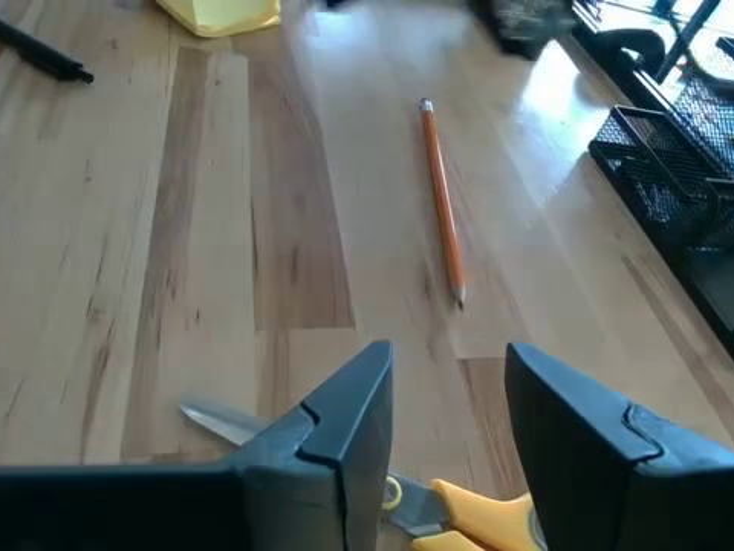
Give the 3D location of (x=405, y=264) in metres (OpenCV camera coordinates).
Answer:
(0.021, -0.006, 0.256)

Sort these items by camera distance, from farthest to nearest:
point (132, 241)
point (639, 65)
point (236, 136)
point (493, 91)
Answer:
point (639, 65), point (493, 91), point (236, 136), point (132, 241)

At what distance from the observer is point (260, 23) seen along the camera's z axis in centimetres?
37.9

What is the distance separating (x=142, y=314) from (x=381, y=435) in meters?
0.15

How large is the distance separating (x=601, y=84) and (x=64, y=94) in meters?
0.45

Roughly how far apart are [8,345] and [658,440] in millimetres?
207

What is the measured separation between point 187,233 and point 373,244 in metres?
0.09

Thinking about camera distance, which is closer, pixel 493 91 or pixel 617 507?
pixel 617 507

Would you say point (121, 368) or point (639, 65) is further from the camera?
point (639, 65)

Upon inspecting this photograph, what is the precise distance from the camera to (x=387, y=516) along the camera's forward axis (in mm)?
171

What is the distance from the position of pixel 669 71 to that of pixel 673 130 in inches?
7.63

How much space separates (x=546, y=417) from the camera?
0.08 meters

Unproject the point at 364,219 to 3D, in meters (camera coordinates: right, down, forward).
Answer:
(-0.001, -0.030, 0.271)

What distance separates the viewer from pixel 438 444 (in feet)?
0.64

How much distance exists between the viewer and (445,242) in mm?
270

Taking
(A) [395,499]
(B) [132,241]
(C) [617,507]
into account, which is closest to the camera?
(C) [617,507]

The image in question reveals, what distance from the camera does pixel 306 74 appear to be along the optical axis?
0.36 meters

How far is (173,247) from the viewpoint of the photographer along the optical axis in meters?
0.23

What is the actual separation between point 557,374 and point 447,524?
112mm

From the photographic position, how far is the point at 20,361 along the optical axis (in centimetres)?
18.3

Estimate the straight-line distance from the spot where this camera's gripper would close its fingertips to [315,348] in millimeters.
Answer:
113

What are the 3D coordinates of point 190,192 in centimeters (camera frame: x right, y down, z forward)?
(-8.7, -4.2, 25.6)

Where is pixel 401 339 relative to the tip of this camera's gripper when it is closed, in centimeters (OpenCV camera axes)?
(-0.4, 1.0, 11.6)

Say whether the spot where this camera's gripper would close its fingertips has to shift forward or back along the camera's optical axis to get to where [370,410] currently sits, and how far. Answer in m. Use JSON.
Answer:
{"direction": "back", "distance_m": 0.034}

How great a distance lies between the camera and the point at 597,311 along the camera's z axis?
0.863 ft

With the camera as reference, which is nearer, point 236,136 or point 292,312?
point 292,312

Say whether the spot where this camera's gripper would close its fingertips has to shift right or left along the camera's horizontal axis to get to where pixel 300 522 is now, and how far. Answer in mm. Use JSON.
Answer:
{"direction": "left", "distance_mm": 26}
